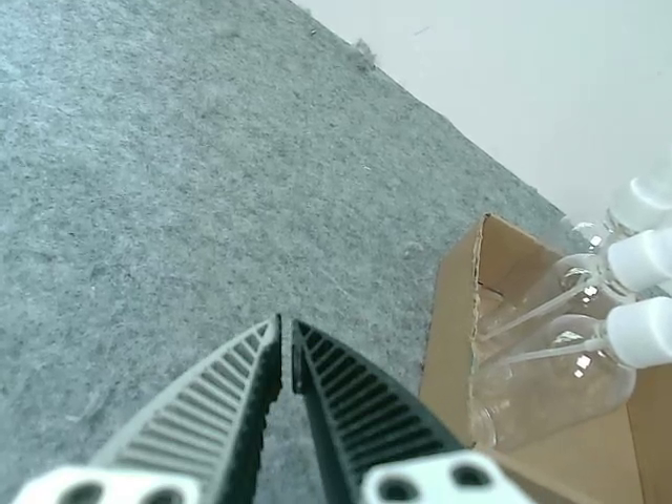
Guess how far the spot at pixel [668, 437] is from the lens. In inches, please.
11.0 inches.
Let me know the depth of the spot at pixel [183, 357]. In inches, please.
7.9 inches.
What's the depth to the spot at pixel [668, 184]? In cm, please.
20.2 centimetres.
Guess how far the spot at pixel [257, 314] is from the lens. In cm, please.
23.3 centimetres.
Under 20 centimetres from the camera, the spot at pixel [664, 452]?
Nope.
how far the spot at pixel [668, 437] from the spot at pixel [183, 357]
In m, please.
0.281 metres.
